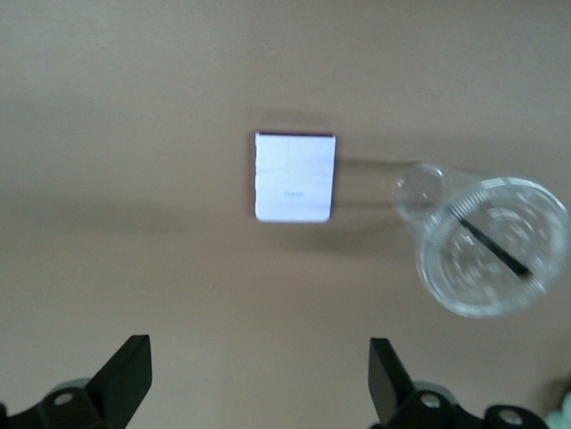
> Distance from camera to the phone at [295, 178]: does it exceed 20 centimetres?
A) No B) Yes
B)
> Say the depth of the surface at [121, 73].
A) 14.2 centimetres B) 22.0 centimetres C) 9.2 centimetres D) 33.8 centimetres
D)
> How far is the surface at [361, 375] from where the picture was taken?
A) 45.5 centimetres B) 25.0 centimetres C) 7.6 centimetres D) 13.7 centimetres
A)
> the camera and the surface at [111, 334] less than 20 centimetres apart?
A) No B) Yes
A)
> Distance between the phone at [295, 178] and the surface at [84, 142] please
A) 20.7 centimetres B) 10.4 centimetres
A)
> Give me the difference in range between the surface at [416, 327] and the surface at [481, 77], the first being farther.
A) 29.9 centimetres B) 16.5 centimetres C) 9.1 centimetres D) 5.0 centimetres
C)
> What's the distance between the surface at [288, 267] and the surface at [481, 77]?
A) 15.2 centimetres B) 8.6 centimetres C) 4.9 centimetres D) 26.6 centimetres
D)
> Any idea how far the surface at [361, 375] is from the surface at [121, 73]?
A) 42.5 centimetres B) 71.4 centimetres
A)
